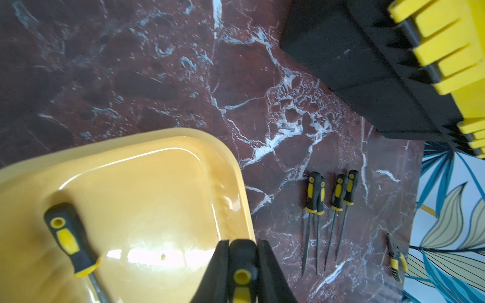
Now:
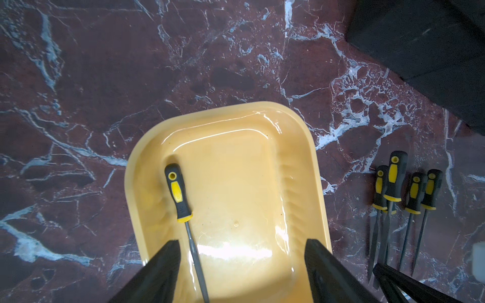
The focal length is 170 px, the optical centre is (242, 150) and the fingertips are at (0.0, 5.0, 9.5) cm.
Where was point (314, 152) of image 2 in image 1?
[239, 177]
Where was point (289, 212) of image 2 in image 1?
[225, 232]
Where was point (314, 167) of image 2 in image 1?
[240, 192]
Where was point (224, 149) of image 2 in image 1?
[141, 174]
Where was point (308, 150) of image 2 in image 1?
[234, 175]
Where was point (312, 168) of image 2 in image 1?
[238, 193]
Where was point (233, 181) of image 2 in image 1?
[156, 211]
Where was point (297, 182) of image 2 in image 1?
[229, 205]
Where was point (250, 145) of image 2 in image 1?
[179, 165]
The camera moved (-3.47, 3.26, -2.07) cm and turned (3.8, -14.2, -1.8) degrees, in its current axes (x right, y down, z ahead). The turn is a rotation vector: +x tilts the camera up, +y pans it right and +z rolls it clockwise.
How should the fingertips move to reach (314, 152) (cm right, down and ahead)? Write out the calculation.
In image 1: (239, 177)
Lens distortion: small
Without the rotation = (239, 177) rotated by (-3.8, 14.2, 1.8) degrees = (281, 190)
Parallax in y = 190 − 152 = 38 px
Pixels from centre = 190 − 150 = 40 px
Depth = (focal length × move down − pixels from centre × move ahead) / parallax = (170 × 3.26 − 40 × (-2.07)) / 38 = (554.2 − (-82.8)) / 38 = 637 / 38 = 16.8 cm
Right of the camera = (x − centre x) × depth / focal length = (314 − 242) × 16.8 / 170 = 7.1 cm
Down from the camera = (y − centre y) × depth / focal length = (152 − 150) × 16.8 / 170 = 0.2 cm
From the fingertips = (right, down, depth) − fingertips = (7.1, 0.2, 16.8) − (0.0, 5.0, 9.5) = (7.1, -4.8, 7.3) cm
Between the fingers? no
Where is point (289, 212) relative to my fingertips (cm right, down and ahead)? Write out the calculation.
In image 1: (225, 232)
Lens distortion: small
Without the rotation = (225, 232) rotated by (-3.8, 14.2, 1.8) degrees = (265, 247)
Parallax in y = 247 − 212 = 35 px
Pixels from centre = 247 − 150 = 97 px
Depth = (focal length × move down − pixels from centre × move ahead) / parallax = (170 × 3.26 − 97 × (-2.07)) / 35 = (554.2 − (-200.79)) / 35 = 754.99 / 35 = 21.6 cm
Right of the camera ≈ 6.0 cm
Down from the camera ≈ 7.4 cm
From the fingertips = (right, down, depth) − fingertips = (6.0, 7.4, 21.6) − (0.0, 5.0, 9.5) = (6.0, 2.4, 12.1) cm
Between the fingers? no
